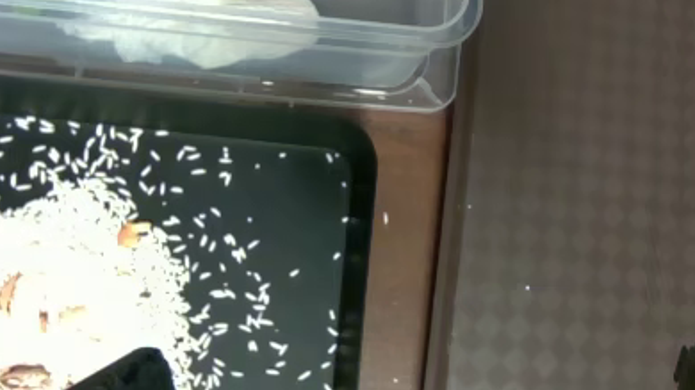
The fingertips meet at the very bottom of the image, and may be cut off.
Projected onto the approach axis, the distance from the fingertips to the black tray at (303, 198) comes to 8.1 inches.
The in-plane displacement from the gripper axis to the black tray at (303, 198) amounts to 2.5 inches left and 3.1 inches down.
